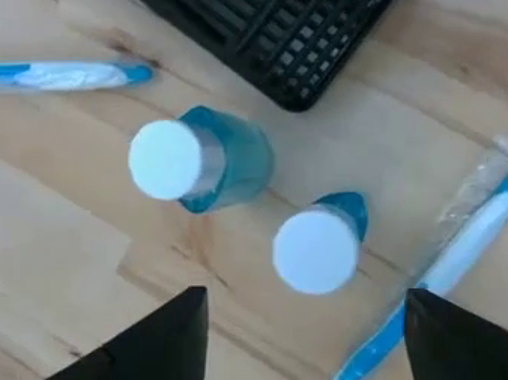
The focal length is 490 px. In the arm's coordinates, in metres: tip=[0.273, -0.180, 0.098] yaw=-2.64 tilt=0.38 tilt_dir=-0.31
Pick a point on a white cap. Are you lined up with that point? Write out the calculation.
White cap: at (314, 242)
Where the gripper would land: (320, 288)
Error right in the picture: about -0.002 m
Error up in the picture: about 0.011 m
Picture right, in the arm's axes = (cos(yaw), sin(yaw)) = (cos(-2.64), sin(-2.64)) = (-0.877, -0.481)
Picture up, in the arm's axes = (-sin(yaw), cos(yaw)) = (0.481, -0.877)
Move = error right * picture right + error up * picture up = -0.002 * (-0.877, -0.481) + 0.011 * (0.481, -0.877) = (0.007, -0.009) m
Goal = tip + move = (0.273, -0.180) + (0.007, -0.009) = (0.280, -0.189) m
Distance to move = sqrt(0.007^2 + (-0.009)^2) = 0.011 m
Lined up (within 0.02 m)? 0.011 < 0.02, so yes
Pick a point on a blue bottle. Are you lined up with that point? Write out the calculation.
Blue bottle: at (202, 155)
Where the gripper would land: (320, 288)
Error right in the picture: about -0.033 m
Error up in the picture: about 0.034 m
Picture right, in the arm's axes = (cos(yaw), sin(yaw)) = (cos(-2.64), sin(-2.64)) = (-0.877, -0.481)
Picture up, in the arm's axes = (-sin(yaw), cos(yaw)) = (0.481, -0.877)
Move = error right * picture right + error up * picture up = -0.033 * (-0.877, -0.481) + 0.034 * (0.481, -0.877) = (0.045, -0.014) m
Goal = tip + move = (0.273, -0.180) + (0.045, -0.014) = (0.318, -0.194) m
Distance to move = sqrt(0.045^2 + (-0.014)^2) = 0.047 m
Lined up (within 0.02 m)? 0.047 >= 0.02, so no
